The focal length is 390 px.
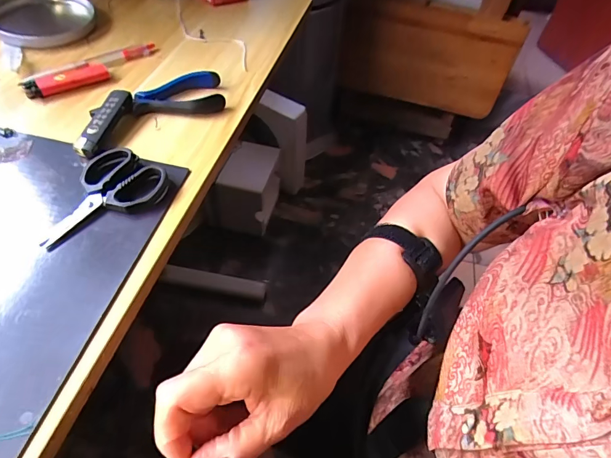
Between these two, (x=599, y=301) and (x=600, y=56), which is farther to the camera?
(x=600, y=56)

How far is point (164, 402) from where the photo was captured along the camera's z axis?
209 mm

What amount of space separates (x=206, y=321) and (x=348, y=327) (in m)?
0.851

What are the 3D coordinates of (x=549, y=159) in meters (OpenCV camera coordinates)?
(0.162, -0.046, 0.258)

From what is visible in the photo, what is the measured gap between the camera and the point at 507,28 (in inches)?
55.37

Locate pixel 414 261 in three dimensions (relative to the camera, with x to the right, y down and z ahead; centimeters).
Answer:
(9.7, 2.9, 34.5)

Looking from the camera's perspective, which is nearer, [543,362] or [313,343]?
[543,362]

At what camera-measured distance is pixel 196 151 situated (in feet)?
1.164

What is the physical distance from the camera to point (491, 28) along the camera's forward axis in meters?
1.410

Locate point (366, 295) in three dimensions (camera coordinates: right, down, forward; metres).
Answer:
(0.049, 0.053, 0.313)

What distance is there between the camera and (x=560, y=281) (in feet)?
0.772

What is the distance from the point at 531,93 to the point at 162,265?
271.6cm

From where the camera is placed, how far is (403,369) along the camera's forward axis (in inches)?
18.26

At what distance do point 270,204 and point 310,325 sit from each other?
123.7 centimetres

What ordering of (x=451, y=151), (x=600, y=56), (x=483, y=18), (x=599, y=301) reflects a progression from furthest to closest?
(x=451, y=151) > (x=483, y=18) > (x=600, y=56) > (x=599, y=301)

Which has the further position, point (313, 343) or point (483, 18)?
point (483, 18)

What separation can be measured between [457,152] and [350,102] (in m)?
0.592

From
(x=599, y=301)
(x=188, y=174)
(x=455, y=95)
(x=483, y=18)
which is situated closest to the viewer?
(x=599, y=301)

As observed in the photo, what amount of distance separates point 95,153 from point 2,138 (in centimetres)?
8.4

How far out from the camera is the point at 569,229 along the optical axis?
24.2 centimetres

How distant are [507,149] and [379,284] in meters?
0.142

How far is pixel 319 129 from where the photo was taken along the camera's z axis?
1.632 metres

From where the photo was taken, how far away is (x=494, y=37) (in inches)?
56.28
